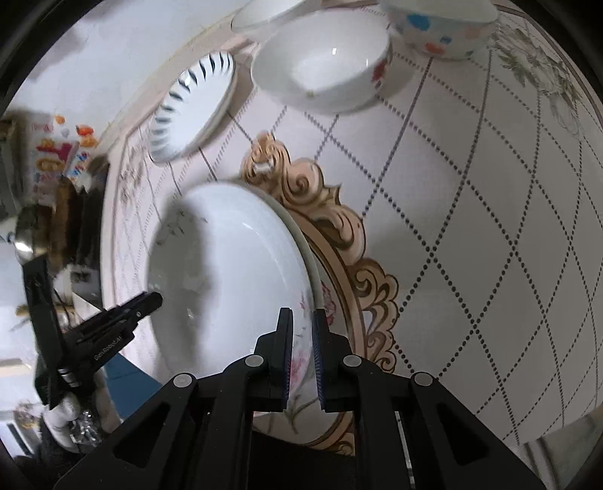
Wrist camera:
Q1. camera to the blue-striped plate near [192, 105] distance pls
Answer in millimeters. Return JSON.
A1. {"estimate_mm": 268}

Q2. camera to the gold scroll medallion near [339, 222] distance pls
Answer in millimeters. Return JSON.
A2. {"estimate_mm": 174}

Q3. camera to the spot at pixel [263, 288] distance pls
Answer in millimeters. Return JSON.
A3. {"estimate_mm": 177}

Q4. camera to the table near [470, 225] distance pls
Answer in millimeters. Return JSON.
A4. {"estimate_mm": 130}

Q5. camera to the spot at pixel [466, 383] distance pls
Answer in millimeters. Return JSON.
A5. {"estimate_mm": 125}

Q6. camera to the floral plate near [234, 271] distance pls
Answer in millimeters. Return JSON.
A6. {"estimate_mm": 192}

